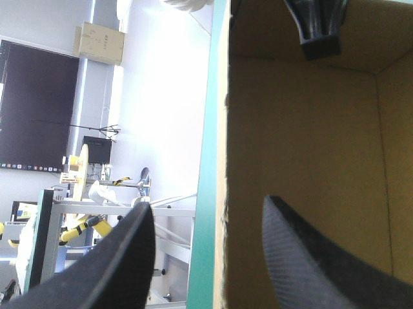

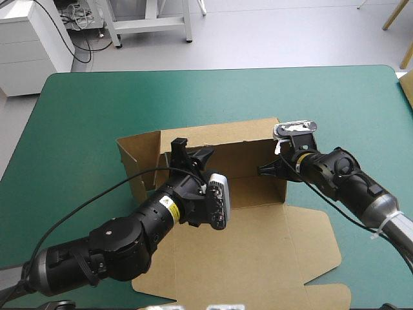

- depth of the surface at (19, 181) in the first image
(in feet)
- 16.0 feet
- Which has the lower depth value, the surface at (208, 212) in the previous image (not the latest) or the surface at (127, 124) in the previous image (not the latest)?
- The surface at (208, 212) in the previous image (not the latest)
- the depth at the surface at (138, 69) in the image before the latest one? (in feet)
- 17.0 feet
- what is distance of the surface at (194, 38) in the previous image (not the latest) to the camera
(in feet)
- 11.2 feet
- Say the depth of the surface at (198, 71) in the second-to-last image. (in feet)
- 10.6 feet
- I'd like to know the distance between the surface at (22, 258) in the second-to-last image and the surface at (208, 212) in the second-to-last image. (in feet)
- 7.3 feet
